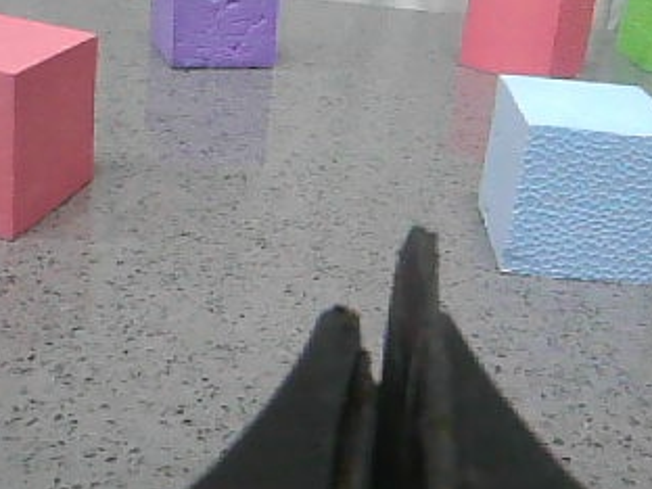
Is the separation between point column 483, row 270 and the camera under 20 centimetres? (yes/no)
no
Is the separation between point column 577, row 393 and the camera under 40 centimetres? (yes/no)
yes
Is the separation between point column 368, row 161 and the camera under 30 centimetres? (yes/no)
no
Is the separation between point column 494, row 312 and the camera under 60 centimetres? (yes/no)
yes
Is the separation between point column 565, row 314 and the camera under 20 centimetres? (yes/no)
no
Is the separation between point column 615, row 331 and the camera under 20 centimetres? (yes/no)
no
